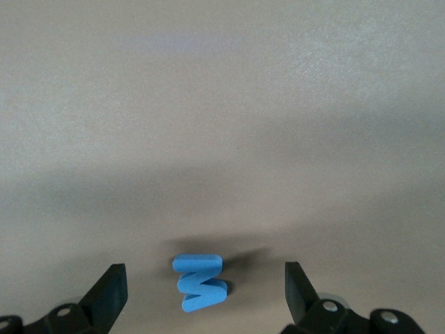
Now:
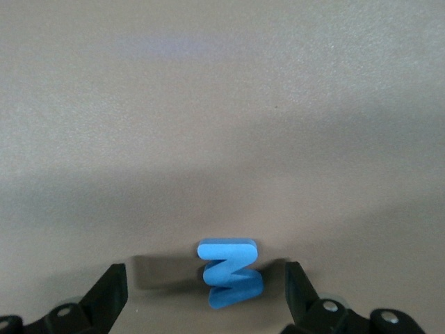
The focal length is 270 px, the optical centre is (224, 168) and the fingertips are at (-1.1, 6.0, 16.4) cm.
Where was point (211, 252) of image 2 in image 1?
[183, 266]
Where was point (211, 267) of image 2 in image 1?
[183, 278]
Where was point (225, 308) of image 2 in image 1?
[196, 311]
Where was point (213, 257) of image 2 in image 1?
[184, 270]
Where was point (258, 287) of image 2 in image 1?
[223, 295]
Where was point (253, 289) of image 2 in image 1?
[219, 296]
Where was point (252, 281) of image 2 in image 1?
[218, 290]
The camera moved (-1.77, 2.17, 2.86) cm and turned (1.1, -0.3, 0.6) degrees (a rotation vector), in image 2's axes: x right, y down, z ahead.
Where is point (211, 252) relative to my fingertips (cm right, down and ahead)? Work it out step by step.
In image 1: (183, 266)
Lens distortion: small
Corrected for the turn = (183, 266) rotated by (-1.1, 0.3, -0.6) degrees = (185, 272)
Disparity in x = 185 - 211 = -26 px
Pixels from centre = 185 - 224 = -39 px
Depth = (focal length * move right - pixels from centre * move ahead) / disparity = (270 * (-1.77) - (-39) * 2.86) / (-26) = (-477.9 - (-111.54)) / (-26) = -366.36 / (-26) = 14.1 cm
Right of the camera = (x - centre x) * depth / focal length = (211 - 224) * 14.1 / 270 = -0.7 cm
Down from the camera = (y - centre y) * depth / focal length = (252 - 168) * 14.1 / 270 = 4.4 cm
From the fingertips = (right, down, depth) - fingertips = (-0.7, 4.4, 14.1) - (-1.1, 6.0, 16.4) = (0.4, -1.6, -2.3) cm
Between the fingers? maybe
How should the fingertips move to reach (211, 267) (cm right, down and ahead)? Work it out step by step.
In image 1: (183, 278)
Lens distortion: small
Corrected for the turn = (183, 278) rotated by (-1.1, 0.3, -0.6) degrees = (185, 284)
Disparity in x = 185 - 211 = -26 px
Pixels from centre = 185 - 224 = -39 px
Depth = (focal length * move right - pixels from centre * move ahead) / disparity = (270 * (-1.77) - (-39) * 2.86) / (-26) = (-477.9 - (-111.54)) / (-26) = -366.36 / (-26) = 14.1 cm
Right of the camera = (x - centre x) * depth / focal length = (211 - 224) * 14.1 / 270 = -0.7 cm
Down from the camera = (y - centre y) * depth / focal length = (267 - 168) * 14.1 / 270 = 5.2 cm
From the fingertips = (right, down, depth) - fingertips = (-0.7, 5.2, 14.1) - (-1.1, 6.0, 16.4) = (0.4, -0.8, -2.3) cm
Between the fingers? maybe
